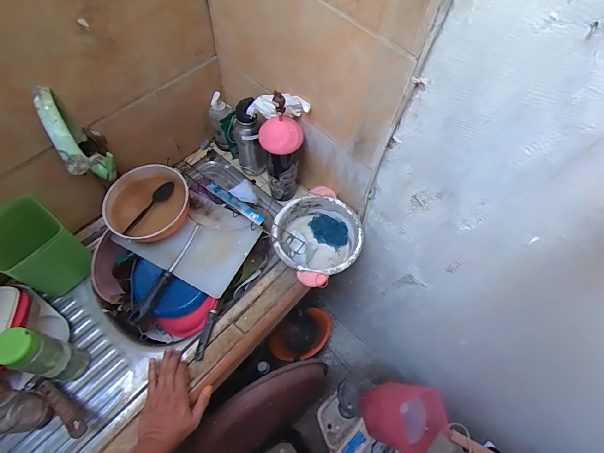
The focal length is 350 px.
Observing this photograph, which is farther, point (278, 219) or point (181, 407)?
point (278, 219)

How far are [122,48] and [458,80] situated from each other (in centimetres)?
65.0

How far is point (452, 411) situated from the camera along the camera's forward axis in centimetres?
111.3

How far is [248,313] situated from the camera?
80.0 cm

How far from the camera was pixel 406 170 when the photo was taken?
2.083 feet

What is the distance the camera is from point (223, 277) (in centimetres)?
79.8

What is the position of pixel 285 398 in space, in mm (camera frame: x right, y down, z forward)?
(-47, 499, 1019)

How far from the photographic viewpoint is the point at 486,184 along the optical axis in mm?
536

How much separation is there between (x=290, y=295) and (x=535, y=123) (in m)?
0.58

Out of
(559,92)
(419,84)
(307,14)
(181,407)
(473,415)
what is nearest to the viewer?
(559,92)

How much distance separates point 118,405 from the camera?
729mm

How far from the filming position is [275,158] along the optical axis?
787 millimetres

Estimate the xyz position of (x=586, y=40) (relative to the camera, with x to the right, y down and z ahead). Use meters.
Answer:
(0.279, -0.182, 0.343)

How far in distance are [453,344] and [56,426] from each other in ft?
3.08

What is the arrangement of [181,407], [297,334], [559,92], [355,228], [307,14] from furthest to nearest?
[297,334], [355,228], [181,407], [307,14], [559,92]

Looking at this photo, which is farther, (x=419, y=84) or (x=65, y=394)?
(x=65, y=394)

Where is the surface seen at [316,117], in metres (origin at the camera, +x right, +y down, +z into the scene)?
(0.030, -0.225, 0.724)

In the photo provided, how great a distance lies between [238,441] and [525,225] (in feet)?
3.29

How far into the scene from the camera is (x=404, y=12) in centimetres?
44.8

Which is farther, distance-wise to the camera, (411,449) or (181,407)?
(411,449)

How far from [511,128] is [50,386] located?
977 millimetres

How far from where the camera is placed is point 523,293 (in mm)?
636

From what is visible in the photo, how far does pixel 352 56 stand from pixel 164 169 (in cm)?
54.4
